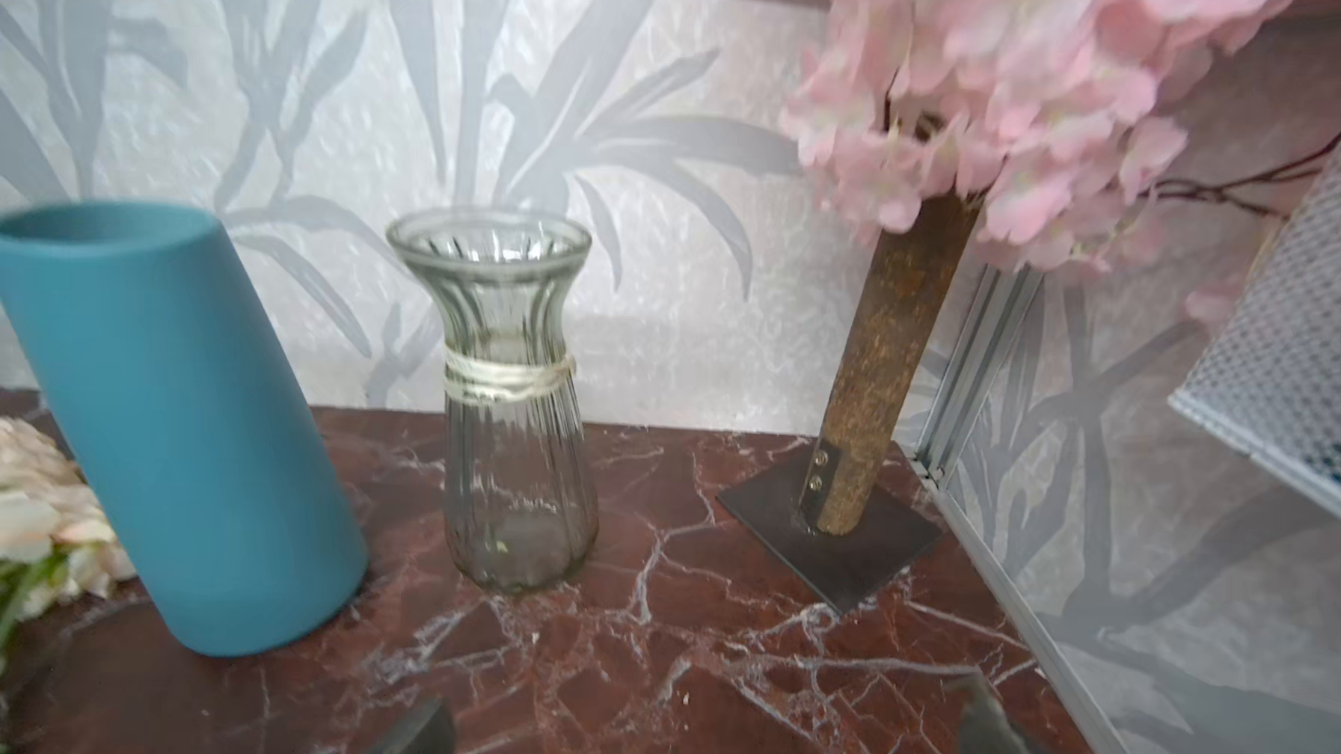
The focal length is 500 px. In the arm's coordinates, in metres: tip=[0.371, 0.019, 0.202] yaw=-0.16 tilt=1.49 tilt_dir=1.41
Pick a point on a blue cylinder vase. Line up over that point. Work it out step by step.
Blue cylinder vase: pixel (127, 292)
Where the gripper would land: below the image
Gap right in the image ≈ -0.228 m
Gap up in the image ≈ 0.136 m
Image right, in the arm's axes = (cos(yaw), sin(yaw)) = (cos(-0.16), sin(-0.16)) = (0.987, -0.159)
Image up, in the arm's axes = (-sin(yaw), cos(yaw)) = (0.159, 0.987)
Move = gap right × image right + gap up × image up = -0.228 × (0.987, -0.159) + 0.136 × (0.159, 0.987) = (-0.203, 0.170) m
Goal = tip + move = (0.371, 0.019) + (-0.203, 0.170) = (0.168, 0.189) m
Length of the move = √((-0.203)² + 0.170²) = 0.265 m
Lined up before moving (within 0.02 m)? 0.265 ≥ 0.02, so no
